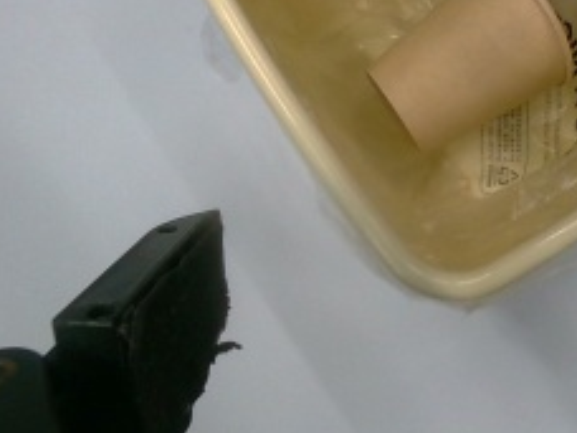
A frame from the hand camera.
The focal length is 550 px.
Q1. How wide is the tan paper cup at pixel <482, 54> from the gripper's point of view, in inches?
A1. 2.2 in

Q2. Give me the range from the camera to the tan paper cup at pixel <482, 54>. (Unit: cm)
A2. 24.6 cm

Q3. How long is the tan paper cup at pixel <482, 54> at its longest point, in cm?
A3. 8.1 cm

